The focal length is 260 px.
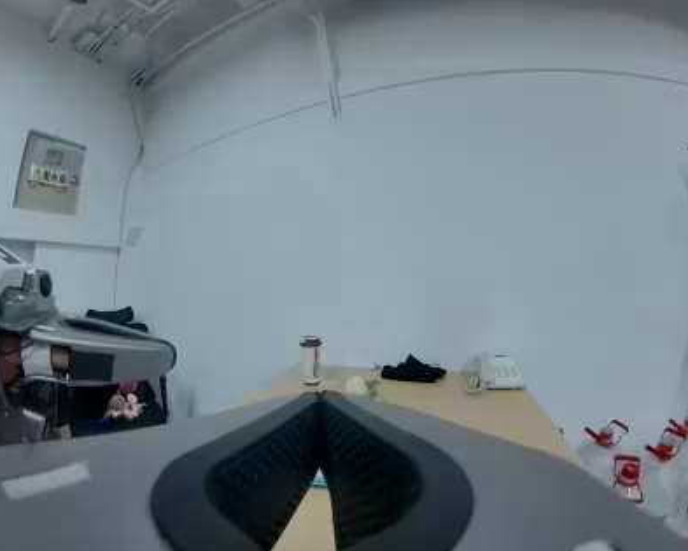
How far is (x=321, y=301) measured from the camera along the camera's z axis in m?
1.295

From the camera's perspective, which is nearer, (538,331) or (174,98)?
(538,331)

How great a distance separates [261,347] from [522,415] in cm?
122.9

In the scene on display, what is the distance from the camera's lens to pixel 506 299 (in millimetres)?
1034

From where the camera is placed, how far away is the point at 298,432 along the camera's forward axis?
0.087 m

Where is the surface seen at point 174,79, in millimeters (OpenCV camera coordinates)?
(-1526, -1793, 1790)

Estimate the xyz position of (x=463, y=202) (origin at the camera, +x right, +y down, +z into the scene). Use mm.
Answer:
(528, -321, 1100)

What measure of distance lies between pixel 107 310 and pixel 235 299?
1.270 metres

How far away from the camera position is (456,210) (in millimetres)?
1109

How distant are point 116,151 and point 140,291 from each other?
122.8 centimetres

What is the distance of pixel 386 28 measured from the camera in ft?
3.971

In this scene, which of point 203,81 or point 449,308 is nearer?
point 449,308

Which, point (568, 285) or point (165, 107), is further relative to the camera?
point (165, 107)

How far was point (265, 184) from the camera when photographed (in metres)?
1.421

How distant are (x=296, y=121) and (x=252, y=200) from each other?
0.524m

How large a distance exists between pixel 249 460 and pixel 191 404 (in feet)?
6.595

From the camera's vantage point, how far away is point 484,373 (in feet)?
2.949

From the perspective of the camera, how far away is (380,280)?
3.961ft

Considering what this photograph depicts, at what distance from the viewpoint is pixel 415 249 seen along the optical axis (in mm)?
1161

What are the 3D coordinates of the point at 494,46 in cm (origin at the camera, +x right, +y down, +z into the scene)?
(82.0, -119.9, 103.2)

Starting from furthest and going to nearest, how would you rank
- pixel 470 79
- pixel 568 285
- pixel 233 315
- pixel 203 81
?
1. pixel 203 81
2. pixel 233 315
3. pixel 470 79
4. pixel 568 285

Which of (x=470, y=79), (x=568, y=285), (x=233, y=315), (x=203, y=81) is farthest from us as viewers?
(x=203, y=81)

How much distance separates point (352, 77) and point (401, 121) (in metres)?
0.422
